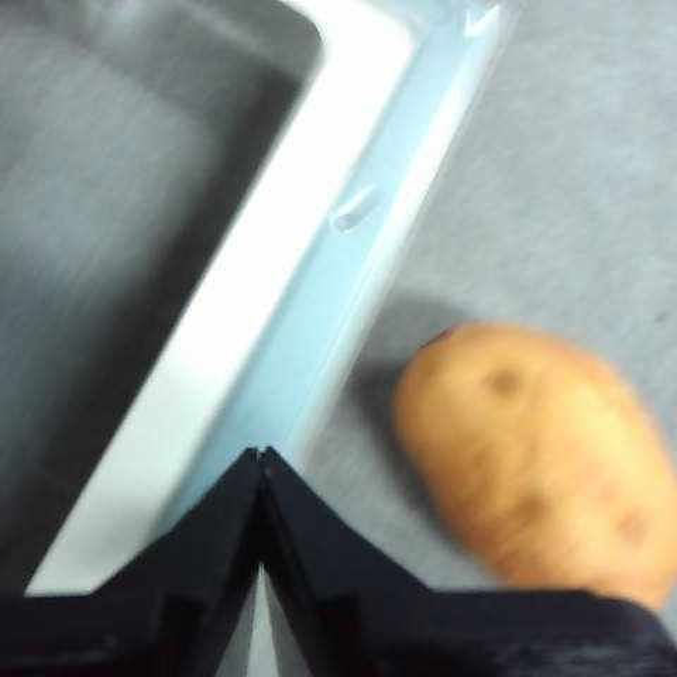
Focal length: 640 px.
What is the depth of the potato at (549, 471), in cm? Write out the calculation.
Real size ≈ 6.9 cm
Edge pixels: (453, 536), (645, 407)
Apparent size = √((645 - 453)² + (536 - 407)²) = 231 px
Depth = focal length · real size / apparent size = 640 · 6.9 / 231 = 19.1 cm
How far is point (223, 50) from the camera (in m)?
0.220
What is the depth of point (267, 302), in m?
0.169
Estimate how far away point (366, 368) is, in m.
0.214
